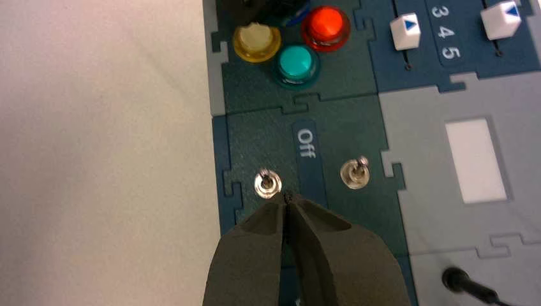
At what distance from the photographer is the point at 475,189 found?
0.160m

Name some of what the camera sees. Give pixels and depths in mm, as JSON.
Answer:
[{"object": "bottom switch", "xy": [266, 183], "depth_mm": 171}]

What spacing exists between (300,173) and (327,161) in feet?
0.061

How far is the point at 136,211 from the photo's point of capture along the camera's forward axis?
26.7 cm

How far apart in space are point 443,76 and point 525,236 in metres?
0.104

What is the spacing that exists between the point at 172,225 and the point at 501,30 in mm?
292

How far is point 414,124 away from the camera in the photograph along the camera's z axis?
0.556 feet

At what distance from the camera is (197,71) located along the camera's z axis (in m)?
0.287

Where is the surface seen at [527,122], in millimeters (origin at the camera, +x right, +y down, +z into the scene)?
(158, -19, 164)

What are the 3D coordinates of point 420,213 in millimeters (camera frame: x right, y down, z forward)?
(90, 36, 161)

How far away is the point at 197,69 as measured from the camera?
288 millimetres

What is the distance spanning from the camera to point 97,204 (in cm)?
27.2

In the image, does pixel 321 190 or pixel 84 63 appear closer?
pixel 321 190

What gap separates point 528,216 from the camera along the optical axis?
155 mm

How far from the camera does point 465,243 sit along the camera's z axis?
156 millimetres

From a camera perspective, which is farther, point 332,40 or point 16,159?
point 16,159

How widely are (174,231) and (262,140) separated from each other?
0.479 ft

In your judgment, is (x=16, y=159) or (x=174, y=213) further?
(x=16, y=159)
